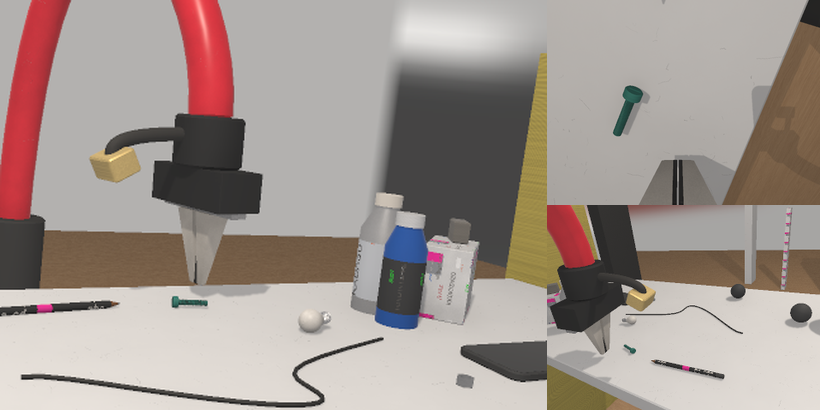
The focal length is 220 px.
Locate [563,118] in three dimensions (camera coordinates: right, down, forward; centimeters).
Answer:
(-8.2, 1.1, 14.6)

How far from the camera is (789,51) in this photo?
84.5 centimetres

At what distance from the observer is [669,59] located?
0.128 m

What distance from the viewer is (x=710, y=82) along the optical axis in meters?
0.135

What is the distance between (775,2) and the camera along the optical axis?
0.376ft

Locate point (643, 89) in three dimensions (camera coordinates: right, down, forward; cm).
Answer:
(-2.6, -0.8, 13.7)

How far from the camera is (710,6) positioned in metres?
0.115

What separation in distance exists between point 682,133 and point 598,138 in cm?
6.1

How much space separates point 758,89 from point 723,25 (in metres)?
0.046

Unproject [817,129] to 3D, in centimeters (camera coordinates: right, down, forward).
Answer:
(60.9, 12.3, 101.9)

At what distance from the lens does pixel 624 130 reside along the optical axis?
0.151 m

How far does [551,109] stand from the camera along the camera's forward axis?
14.2cm

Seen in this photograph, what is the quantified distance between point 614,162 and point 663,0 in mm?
119

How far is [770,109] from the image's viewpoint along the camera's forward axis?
0.965 m

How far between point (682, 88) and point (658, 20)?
0.042 m

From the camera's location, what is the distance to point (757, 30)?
0.397 feet
